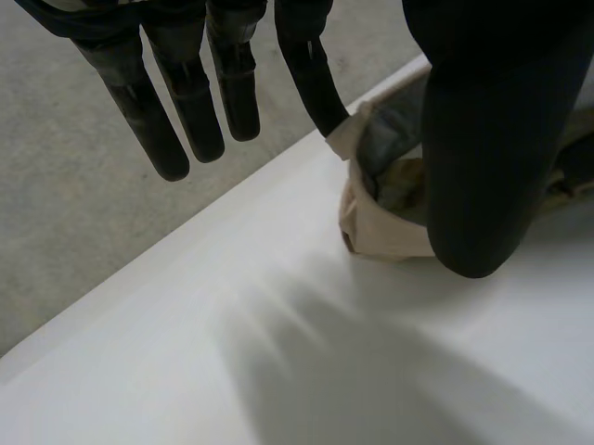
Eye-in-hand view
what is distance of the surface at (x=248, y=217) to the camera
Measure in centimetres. 48.9 cm
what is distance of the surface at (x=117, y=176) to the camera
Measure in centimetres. 57.3 cm
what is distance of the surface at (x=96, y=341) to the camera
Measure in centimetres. 41.1 cm
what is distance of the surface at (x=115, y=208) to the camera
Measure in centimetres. 58.1 cm
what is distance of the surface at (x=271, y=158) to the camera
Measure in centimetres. 67.3 cm
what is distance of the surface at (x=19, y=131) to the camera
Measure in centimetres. 51.2 cm
